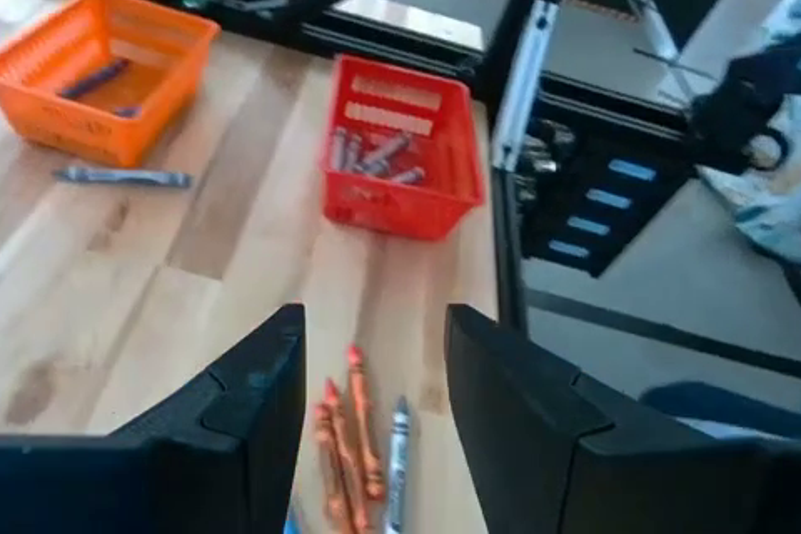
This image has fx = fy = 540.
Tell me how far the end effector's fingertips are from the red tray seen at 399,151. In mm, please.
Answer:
Roughly 370 mm.
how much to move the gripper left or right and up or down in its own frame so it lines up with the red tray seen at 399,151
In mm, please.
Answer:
Right by 46 mm, then down by 33 mm.
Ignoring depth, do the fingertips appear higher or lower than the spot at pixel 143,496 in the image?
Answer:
Higher.
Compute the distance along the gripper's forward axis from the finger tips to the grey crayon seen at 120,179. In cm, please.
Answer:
Roughly 27.0 cm.
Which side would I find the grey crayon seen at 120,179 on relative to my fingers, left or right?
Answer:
Left.
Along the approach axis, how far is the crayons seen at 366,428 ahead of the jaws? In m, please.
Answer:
Roughly 0.140 m.
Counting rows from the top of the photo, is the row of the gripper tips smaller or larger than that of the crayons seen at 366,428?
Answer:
Smaller.
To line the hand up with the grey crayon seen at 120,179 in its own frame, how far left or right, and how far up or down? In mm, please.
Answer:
Left by 158 mm, then down by 35 mm.
